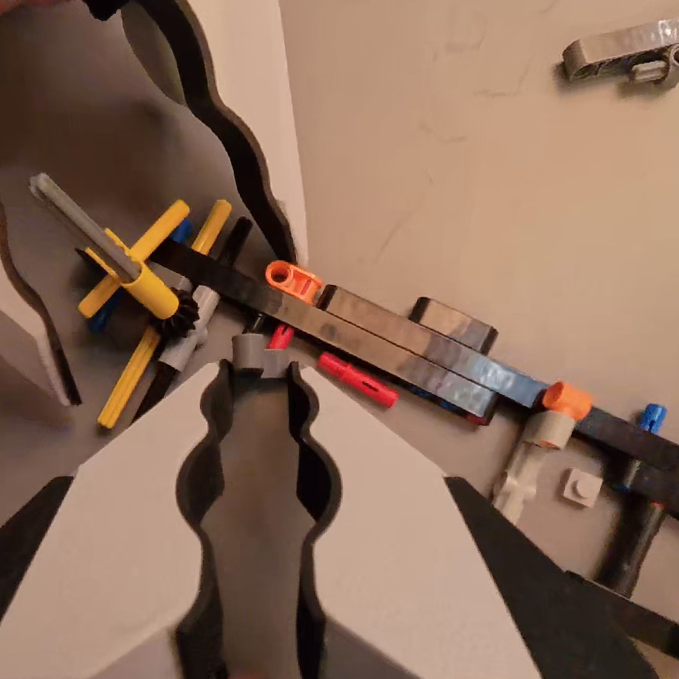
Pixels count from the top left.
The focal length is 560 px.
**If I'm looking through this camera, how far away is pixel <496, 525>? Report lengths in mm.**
86

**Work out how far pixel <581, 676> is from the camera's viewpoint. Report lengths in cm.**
6.4

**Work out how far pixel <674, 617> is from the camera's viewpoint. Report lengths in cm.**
14.8

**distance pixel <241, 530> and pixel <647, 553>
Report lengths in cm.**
10.3

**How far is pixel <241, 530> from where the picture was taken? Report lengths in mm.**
143

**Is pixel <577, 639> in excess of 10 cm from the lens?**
no

